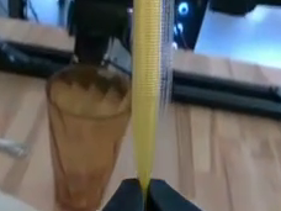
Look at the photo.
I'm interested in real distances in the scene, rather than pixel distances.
Based on this photo, what's the distance between pixel (48, 188) and pixel (38, 177)?

Around 22 mm.

How far does the camera sit from the thin yellow stick at (148, 61)?

Around 98 mm.

Depth of pixel (42, 158) from the viewer?

Around 521 mm.

